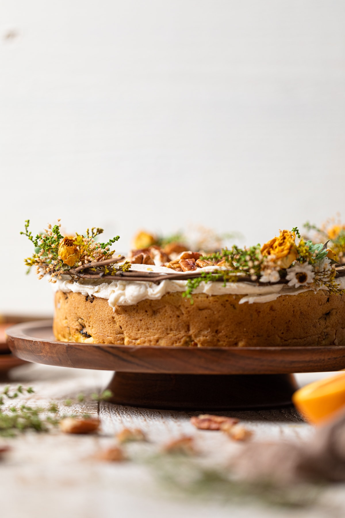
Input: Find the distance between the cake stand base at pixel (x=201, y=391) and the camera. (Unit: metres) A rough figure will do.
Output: Roughly 0.67 metres from the viewpoint.
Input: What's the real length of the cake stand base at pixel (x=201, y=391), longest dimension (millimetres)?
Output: Roughly 147 millimetres at its longest.
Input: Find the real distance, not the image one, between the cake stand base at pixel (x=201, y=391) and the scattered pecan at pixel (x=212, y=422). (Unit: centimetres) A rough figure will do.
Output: About 7 centimetres, straight-line.
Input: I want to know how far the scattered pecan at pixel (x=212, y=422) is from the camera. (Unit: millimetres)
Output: The depth is 595 millimetres.
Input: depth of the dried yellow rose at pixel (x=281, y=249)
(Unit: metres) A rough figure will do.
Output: Depth: 0.61 metres.
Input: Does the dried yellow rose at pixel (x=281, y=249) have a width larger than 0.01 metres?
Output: Yes.
